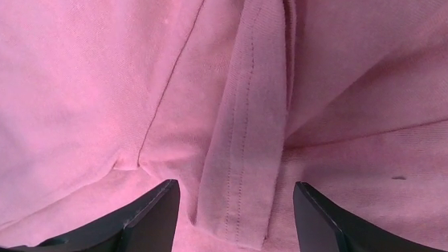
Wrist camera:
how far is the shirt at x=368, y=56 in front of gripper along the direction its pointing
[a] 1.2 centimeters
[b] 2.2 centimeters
b
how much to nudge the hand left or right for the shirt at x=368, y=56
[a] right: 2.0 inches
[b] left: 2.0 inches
a
